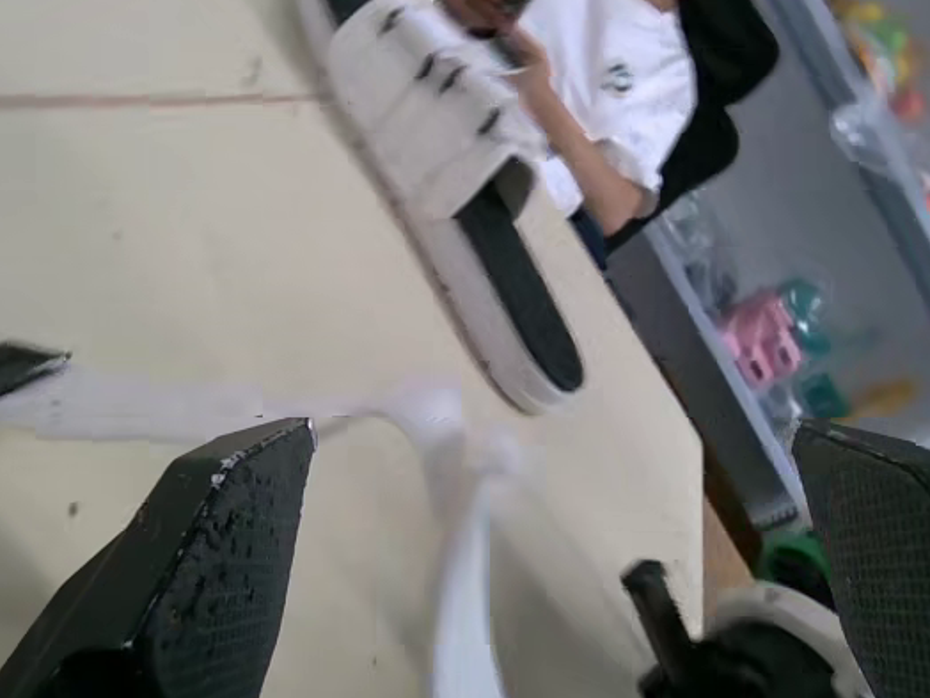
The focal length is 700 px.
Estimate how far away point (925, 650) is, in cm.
7.2
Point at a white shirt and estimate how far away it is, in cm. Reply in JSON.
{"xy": [622, 64], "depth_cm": 104.8}
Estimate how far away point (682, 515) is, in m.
0.526
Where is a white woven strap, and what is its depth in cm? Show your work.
Location: (428, 96)
Endpoints: (373, 1), (483, 183)
Size in the image = sqrt((483 - 373)^2 + (183 - 1)^2) = 213 px
Actual size: about 10.1 cm
Depth = focal length * actual size / size in the image = 700 * 10.1 / 213 = 33.2 cm
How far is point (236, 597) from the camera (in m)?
0.073
